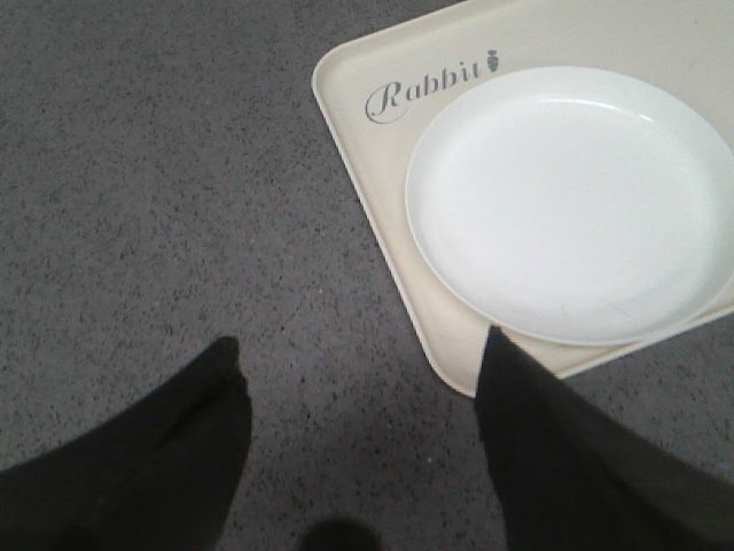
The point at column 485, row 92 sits 36 centimetres from the camera.
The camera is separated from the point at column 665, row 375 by 28 centimetres.
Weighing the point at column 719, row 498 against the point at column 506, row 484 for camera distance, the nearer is the point at column 719, row 498.
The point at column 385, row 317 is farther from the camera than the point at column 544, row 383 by 22 centimetres.
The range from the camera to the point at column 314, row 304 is 32 centimetres.
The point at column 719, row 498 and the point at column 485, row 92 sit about 32 centimetres from each other.
